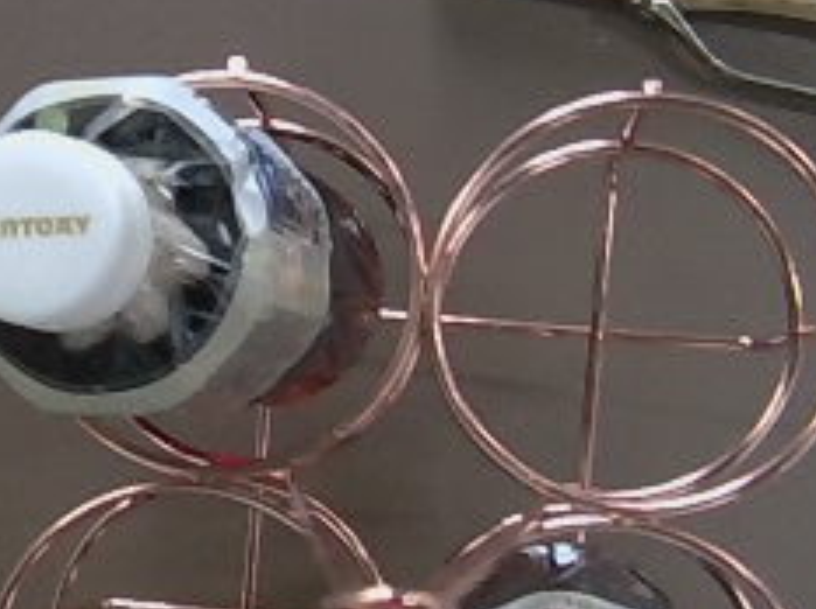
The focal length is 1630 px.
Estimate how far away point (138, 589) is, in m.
0.506
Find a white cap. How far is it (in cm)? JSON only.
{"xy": [40, 222], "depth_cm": 28.8}
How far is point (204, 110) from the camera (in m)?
0.308
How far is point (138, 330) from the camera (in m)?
0.312
